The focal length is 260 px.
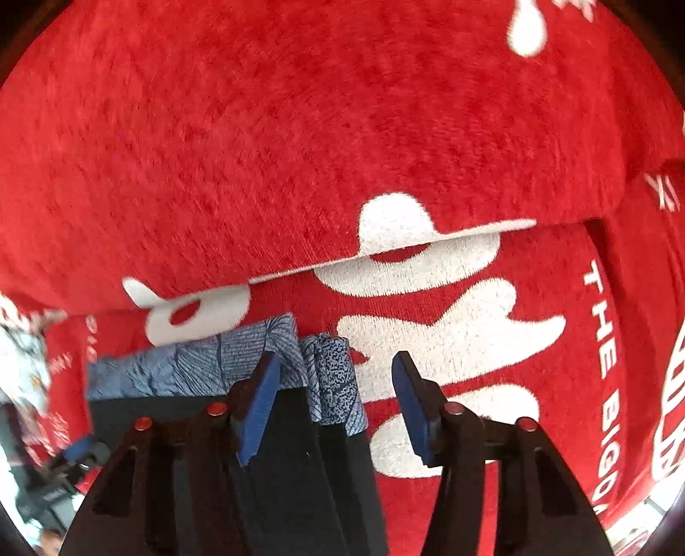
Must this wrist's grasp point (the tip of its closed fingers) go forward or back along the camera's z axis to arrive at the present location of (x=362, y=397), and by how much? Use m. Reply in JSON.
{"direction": "forward", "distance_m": 0.036}

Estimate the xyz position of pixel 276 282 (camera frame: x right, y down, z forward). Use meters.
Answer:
(-0.047, -0.006, 0.196)

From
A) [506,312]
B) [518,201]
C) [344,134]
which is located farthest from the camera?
[506,312]

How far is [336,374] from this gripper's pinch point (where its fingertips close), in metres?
0.013

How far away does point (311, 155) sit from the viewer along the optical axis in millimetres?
109

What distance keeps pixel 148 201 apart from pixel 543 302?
0.878 feet

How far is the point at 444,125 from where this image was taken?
0.317ft

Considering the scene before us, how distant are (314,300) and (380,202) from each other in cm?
8.7

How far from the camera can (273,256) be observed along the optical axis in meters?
0.149

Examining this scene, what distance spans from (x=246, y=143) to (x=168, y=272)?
10.9 cm

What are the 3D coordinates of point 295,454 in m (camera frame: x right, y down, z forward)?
(-0.021, 0.080, 0.109)

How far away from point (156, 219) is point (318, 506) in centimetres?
18.1

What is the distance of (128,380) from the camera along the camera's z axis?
5.16 inches

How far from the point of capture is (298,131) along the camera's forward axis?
9.9 centimetres

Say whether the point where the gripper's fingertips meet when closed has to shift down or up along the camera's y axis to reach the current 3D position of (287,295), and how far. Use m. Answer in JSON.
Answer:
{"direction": "up", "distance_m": 0.033}

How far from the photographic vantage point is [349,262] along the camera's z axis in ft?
0.611

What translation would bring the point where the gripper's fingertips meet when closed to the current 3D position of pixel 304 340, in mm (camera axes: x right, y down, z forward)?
(-20, -9, 13)

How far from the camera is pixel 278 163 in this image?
0.111m

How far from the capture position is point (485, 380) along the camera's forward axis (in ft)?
0.486

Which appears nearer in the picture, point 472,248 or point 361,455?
point 361,455

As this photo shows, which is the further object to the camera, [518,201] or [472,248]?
[472,248]

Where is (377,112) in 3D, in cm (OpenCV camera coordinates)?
(1.7, -7.7, 9.4)

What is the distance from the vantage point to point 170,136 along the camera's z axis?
3.52 inches

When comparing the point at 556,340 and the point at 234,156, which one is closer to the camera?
the point at 234,156

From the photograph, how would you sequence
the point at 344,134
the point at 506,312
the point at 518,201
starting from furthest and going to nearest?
1. the point at 506,312
2. the point at 518,201
3. the point at 344,134

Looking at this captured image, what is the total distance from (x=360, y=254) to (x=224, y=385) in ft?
0.344

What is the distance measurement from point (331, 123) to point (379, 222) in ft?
0.188
